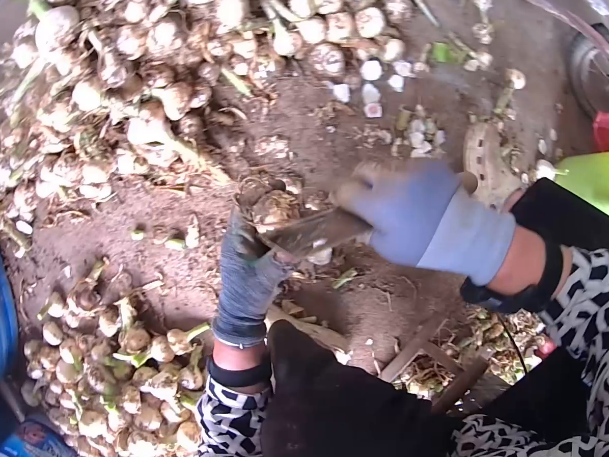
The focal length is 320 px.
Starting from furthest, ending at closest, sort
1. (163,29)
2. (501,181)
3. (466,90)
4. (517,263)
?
1. (466,90)
2. (501,181)
3. (163,29)
4. (517,263)

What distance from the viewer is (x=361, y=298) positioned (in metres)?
0.60

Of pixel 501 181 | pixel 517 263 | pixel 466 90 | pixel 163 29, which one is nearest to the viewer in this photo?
pixel 517 263

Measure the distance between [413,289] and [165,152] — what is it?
0.53 metres

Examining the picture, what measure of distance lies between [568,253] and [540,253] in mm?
34

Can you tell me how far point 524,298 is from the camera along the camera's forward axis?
21.1 centimetres

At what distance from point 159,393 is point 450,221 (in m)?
0.54

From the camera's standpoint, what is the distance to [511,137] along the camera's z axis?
1.965 feet

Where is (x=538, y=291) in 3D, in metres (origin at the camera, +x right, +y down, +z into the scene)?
(0.192, 0.054, 0.202)

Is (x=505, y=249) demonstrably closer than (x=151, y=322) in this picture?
Yes

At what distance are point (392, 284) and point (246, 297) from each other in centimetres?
38.8

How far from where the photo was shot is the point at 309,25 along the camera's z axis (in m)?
0.43

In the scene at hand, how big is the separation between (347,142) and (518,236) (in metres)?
0.39

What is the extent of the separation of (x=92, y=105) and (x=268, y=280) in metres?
0.33

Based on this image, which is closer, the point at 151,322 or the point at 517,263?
the point at 517,263

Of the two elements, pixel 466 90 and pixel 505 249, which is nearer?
pixel 505 249

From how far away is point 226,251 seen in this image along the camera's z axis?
1.003ft

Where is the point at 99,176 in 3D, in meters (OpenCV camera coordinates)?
(-0.320, -0.079, 0.410)

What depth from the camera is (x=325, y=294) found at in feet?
1.91

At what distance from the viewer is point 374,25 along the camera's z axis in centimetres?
44.8

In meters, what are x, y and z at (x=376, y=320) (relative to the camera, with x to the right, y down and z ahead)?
(0.146, 0.188, 0.611)

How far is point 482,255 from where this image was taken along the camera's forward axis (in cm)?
21.5

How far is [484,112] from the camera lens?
0.58 metres
